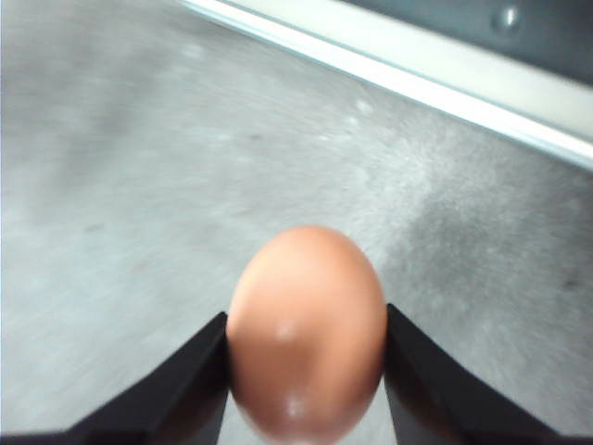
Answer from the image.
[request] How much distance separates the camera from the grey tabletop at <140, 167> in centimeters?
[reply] 27.7
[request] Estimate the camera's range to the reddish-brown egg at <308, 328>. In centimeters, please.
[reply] 9.8
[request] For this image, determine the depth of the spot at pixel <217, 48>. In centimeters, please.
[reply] 28.4
